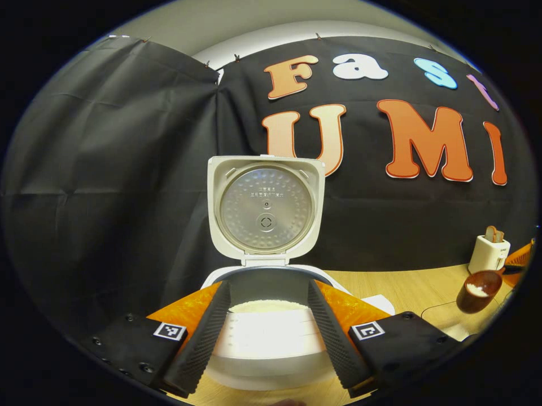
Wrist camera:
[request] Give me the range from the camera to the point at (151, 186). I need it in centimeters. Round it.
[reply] The point at (151, 186) sits about 60 cm away.
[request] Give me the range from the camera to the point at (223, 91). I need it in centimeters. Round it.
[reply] The point at (223, 91) sits about 92 cm away.
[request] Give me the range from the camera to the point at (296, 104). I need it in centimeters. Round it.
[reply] The point at (296, 104) sits about 66 cm away.
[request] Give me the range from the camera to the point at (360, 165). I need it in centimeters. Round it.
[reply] The point at (360, 165) sits about 55 cm away.
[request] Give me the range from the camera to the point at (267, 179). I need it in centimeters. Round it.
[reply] The point at (267, 179) sits about 38 cm away.
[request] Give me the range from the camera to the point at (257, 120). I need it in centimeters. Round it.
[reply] The point at (257, 120) sits about 80 cm away.
